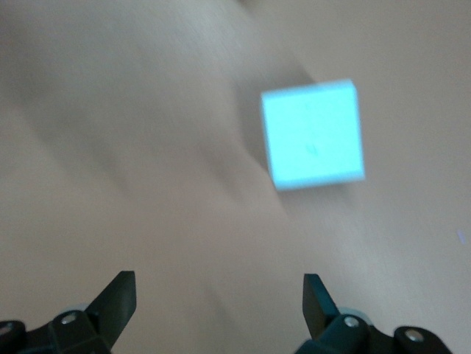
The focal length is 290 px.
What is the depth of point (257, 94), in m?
0.242
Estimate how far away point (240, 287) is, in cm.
26.3
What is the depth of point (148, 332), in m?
0.274
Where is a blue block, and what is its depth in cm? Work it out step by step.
Pixel: (311, 122)
Edge pixels: (265, 141), (360, 129)
Size in pixels = √((360 − 265)² + (141 − 129)²) = 96 px
Real size ≈ 6.1 cm
Depth = focal length × real size ÷ size in pixels = 290 × 6.1 ÷ 96 = 18.4 cm
